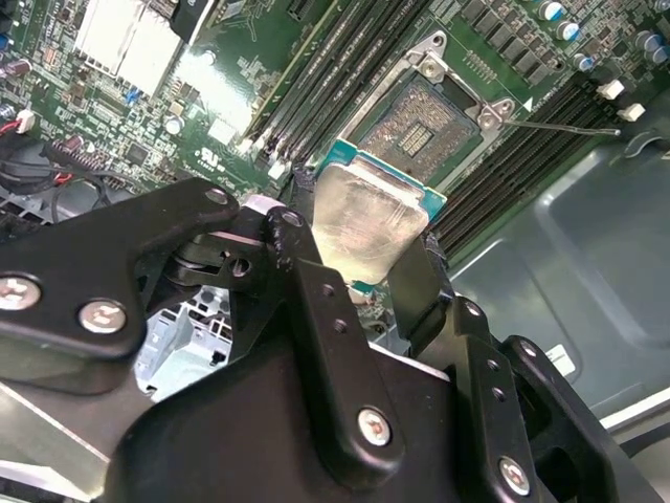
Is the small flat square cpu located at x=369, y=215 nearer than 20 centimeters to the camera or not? Yes.
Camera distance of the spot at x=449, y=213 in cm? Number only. 27.9
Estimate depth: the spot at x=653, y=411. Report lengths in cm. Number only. 15.8
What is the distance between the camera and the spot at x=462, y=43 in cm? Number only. 21.9
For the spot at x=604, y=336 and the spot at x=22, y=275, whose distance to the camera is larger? spot at x=604, y=336
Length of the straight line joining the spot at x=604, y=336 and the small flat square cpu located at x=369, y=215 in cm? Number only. 13.3
